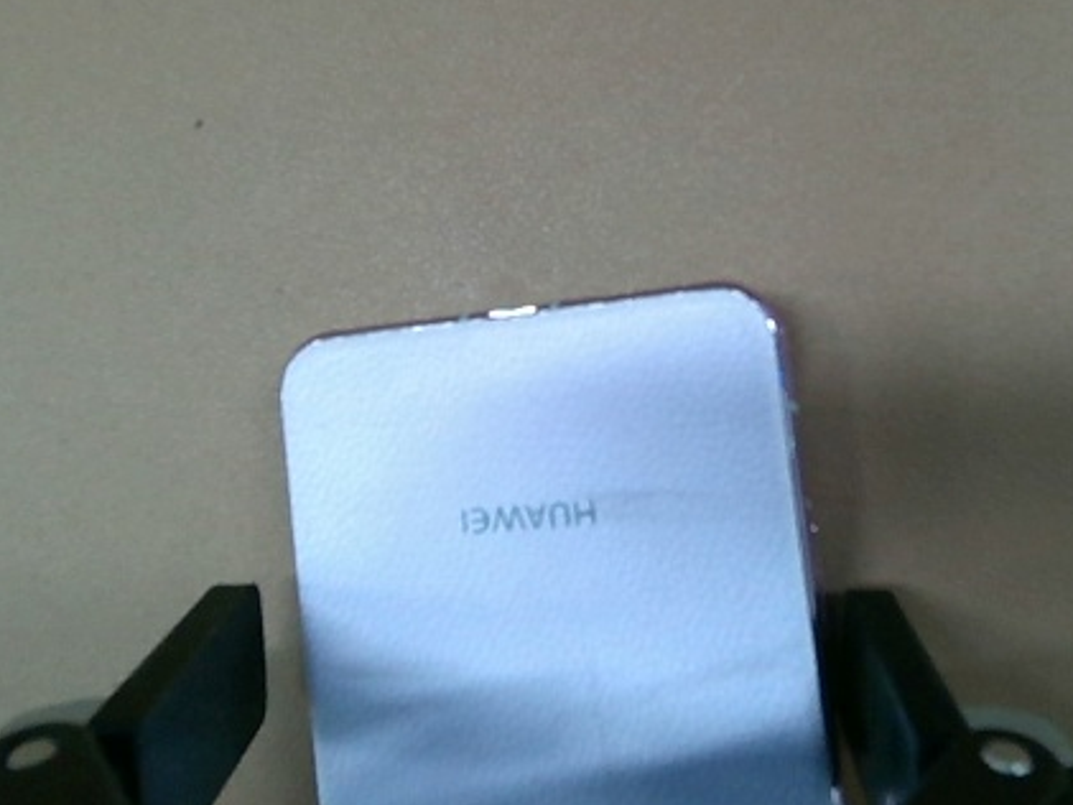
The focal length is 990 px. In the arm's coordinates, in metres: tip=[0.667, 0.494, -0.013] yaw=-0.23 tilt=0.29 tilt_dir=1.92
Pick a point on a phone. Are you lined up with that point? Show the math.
Phone: pixel (551, 587)
Where the gripper would land: (563, 617)
Gap right in the image ≈ 0.003 m
Gap up in the image ≈ 0.009 m
Image right, in the arm's axes = (cos(yaw), sin(yaw)) = (cos(-0.23), sin(-0.23)) = (0.974, -0.228)
Image up, in the arm's axes = (-sin(yaw), cos(yaw)) = (0.228, 0.974)
Move = gap right · image right + gap up · image up = 0.003 · (0.974, -0.228) + 0.009 · (0.228, 0.974) = (0.005, 0.008) m
Target = tip + move = (0.667, 0.494) + (0.005, 0.008) = (0.672, 0.502) m
Length of the move = √(0.005² + 0.008²) = 0.009 m
Lined up (within 0.02 m)? 0.009 < 0.02, so yes
